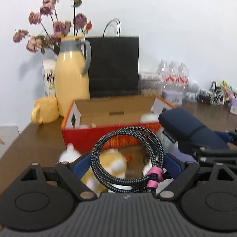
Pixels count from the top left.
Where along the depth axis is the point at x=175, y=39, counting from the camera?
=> 64.5 centimeters
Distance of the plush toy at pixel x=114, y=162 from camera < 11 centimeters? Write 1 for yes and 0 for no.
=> 0
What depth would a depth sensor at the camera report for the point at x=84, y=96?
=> 51.5 centimeters
